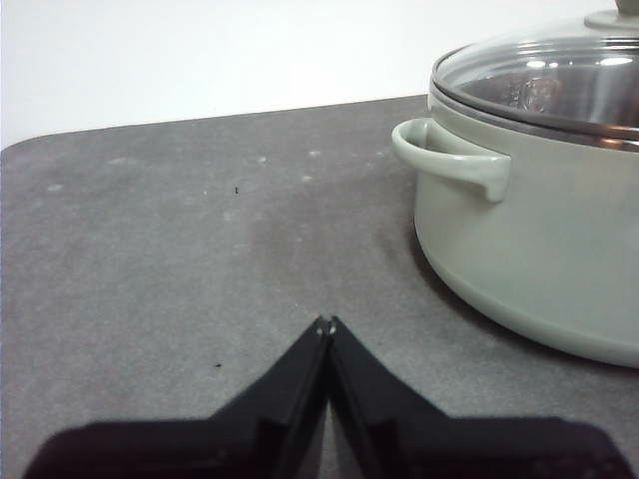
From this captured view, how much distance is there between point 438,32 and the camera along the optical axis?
71.3 centimetres

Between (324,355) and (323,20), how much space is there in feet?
2.194

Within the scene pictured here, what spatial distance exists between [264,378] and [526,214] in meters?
0.172

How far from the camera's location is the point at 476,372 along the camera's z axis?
262mm

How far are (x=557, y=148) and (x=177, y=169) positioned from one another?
446 millimetres

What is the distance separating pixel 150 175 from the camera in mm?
533

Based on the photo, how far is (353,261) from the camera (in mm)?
361

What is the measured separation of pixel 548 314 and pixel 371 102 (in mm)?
549

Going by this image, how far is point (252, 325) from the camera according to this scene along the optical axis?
12.07 inches

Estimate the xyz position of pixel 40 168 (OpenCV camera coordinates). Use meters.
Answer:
(-0.360, -0.090, 0.573)

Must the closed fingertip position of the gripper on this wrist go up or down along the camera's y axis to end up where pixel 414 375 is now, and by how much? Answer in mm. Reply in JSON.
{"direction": "down", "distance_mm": 52}

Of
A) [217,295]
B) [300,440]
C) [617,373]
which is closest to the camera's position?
[300,440]

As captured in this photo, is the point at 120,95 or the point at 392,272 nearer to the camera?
the point at 392,272

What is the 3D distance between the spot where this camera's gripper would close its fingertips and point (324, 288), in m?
0.203

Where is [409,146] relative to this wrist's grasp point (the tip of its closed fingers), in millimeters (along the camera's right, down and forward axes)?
(43, -75, 100)

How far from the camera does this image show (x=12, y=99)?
0.656 metres

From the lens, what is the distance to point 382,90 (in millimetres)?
752

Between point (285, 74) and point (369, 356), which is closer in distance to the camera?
point (369, 356)

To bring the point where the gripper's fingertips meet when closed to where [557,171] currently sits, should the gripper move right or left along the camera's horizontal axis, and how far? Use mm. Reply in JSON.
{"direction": "right", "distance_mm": 103}

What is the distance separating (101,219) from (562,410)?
419 mm

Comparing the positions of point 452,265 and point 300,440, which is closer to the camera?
point 300,440

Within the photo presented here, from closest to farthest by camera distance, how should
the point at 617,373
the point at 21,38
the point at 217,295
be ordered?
the point at 617,373, the point at 217,295, the point at 21,38

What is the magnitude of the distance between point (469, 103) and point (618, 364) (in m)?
0.160

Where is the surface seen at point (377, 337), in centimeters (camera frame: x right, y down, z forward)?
(3.3, 6.3, 29.1)

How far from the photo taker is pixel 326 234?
1.317 ft

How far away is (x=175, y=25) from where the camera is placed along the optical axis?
2.121 feet

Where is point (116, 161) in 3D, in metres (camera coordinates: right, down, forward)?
(-0.267, -0.100, 0.577)
